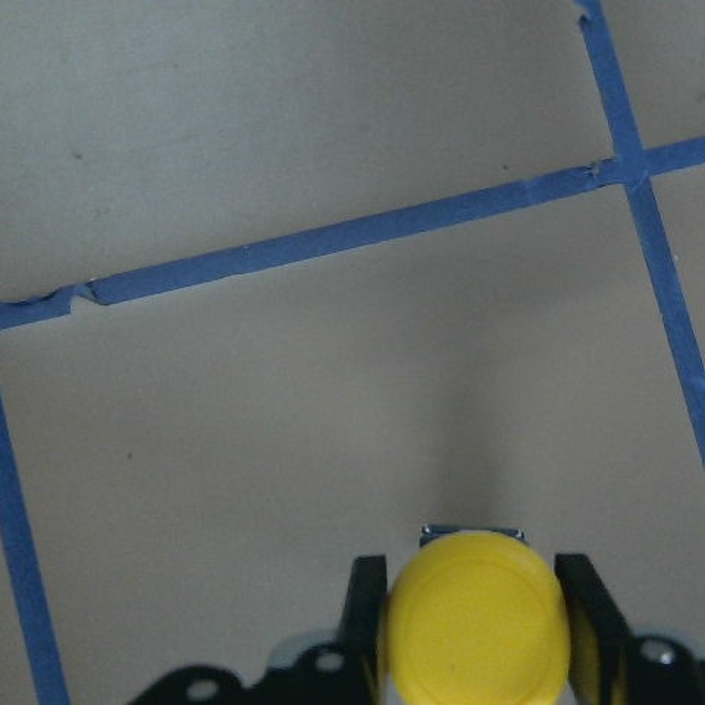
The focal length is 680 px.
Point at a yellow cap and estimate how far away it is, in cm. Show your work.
Pixel: (478, 632)
Endpoints: (388, 618), (566, 618)
Span in pixels = 566 - 388 = 178 px
Real span ~ 3.8 cm
Depth = focal length * real span / span in pixels = 680 * 3.8 / 178 = 14.5 cm
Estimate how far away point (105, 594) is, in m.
0.229
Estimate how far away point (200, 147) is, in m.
0.242
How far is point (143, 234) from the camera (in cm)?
23.9
